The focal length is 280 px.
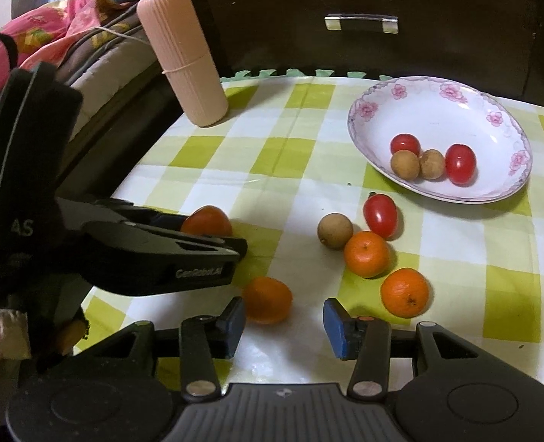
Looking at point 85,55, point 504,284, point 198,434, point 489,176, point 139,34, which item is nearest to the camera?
point 198,434

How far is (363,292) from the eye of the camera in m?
0.190

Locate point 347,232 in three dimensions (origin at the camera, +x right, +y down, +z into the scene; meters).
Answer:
(0.054, 0.008, 0.199)

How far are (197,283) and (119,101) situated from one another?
33.6cm

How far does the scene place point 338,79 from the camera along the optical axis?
0.344 meters

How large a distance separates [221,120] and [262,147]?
0.090 metres

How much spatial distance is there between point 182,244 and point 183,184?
0.577ft

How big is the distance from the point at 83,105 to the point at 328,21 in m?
0.321

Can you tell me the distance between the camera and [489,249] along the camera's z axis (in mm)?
175

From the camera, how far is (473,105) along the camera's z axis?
23.6 cm

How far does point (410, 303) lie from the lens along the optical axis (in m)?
0.155

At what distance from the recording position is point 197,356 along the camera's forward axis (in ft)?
0.226

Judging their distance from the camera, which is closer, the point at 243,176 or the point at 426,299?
the point at 426,299

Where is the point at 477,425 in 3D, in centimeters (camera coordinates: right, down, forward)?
(4.1, 4.0, 3.4)

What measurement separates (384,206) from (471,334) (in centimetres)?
11.4

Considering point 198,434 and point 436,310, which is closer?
point 198,434

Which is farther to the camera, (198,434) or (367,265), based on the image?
(367,265)

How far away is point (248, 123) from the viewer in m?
0.334

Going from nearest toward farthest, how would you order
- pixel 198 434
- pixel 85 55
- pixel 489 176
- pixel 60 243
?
pixel 198 434
pixel 60 243
pixel 489 176
pixel 85 55

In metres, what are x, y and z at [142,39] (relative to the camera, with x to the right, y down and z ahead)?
(-0.189, -0.266, 0.320)

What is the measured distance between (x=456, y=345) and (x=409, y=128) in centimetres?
25.0

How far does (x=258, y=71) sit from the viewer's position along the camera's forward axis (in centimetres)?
41.7

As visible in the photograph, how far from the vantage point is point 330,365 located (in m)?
0.167
